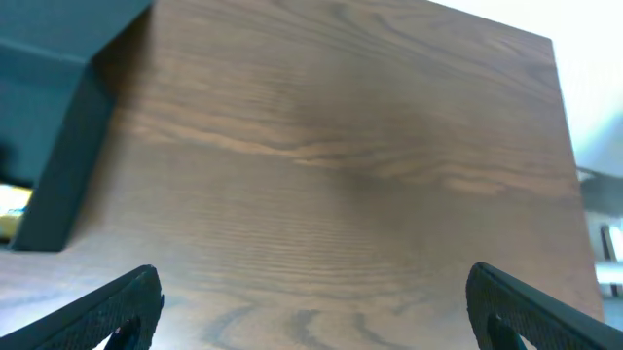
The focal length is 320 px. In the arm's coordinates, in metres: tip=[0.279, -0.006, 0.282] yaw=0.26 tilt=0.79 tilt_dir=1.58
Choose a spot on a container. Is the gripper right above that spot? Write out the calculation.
Container: pixel (49, 58)
Where the gripper would land: (246, 282)
Error right in the picture ≈ -0.211 m
Error up in the picture ≈ 0.204 m
Picture right, in the arm's axes = (cos(yaw), sin(yaw)) = (cos(0.26), sin(0.26)) = (0.966, 0.257)
Picture up, in the arm's axes = (-sin(yaw), cos(yaw)) = (-0.257, 0.966)
Move = error right * picture right + error up * picture up = -0.211 * (0.966, 0.257) + 0.204 * (-0.257, 0.966) = (-0.256, 0.143) m
New position = tip + move = (0.279, -0.006) + (-0.256, 0.143) = (0.023, 0.137) m
Length of the move = sqrt((-0.256)^2 + 0.143^2) = 0.293 m
Lined up (within 0.02 m)? 0.293 >= 0.02, so no
